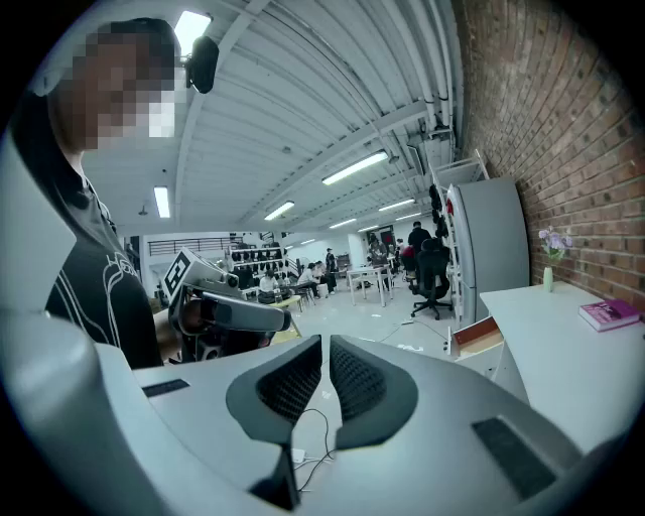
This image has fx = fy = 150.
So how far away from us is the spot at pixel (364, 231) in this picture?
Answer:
around 492 cm
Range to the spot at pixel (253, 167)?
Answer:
around 236 cm
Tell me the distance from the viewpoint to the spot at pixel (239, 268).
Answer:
around 398 cm
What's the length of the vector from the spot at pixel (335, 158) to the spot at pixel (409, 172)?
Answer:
around 217 cm
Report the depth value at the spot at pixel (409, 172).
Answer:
around 316 cm
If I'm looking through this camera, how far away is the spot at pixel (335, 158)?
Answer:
around 227 cm
